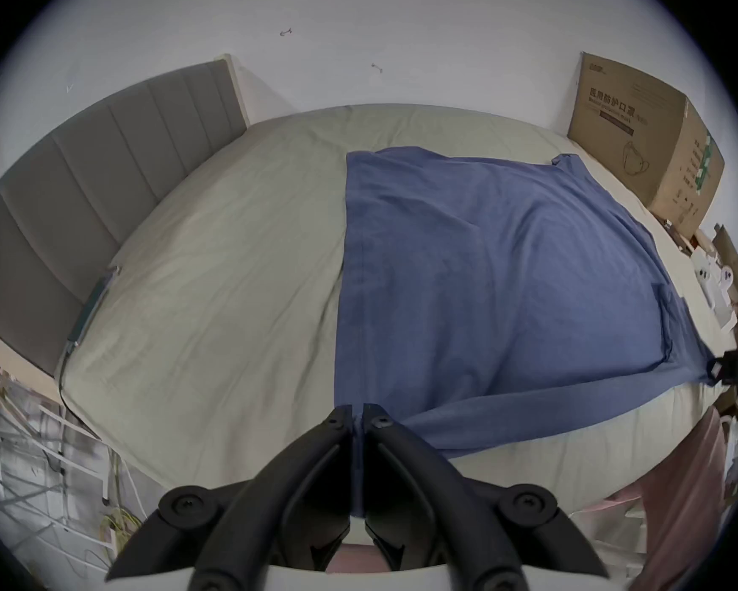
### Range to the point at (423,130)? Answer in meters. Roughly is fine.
0.51

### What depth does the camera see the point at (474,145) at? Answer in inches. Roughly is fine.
18

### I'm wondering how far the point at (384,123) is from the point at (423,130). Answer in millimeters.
122

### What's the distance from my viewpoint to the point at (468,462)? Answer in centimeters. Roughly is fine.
13

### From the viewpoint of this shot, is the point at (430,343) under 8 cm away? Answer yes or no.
No

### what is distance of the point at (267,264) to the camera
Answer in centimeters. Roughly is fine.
24

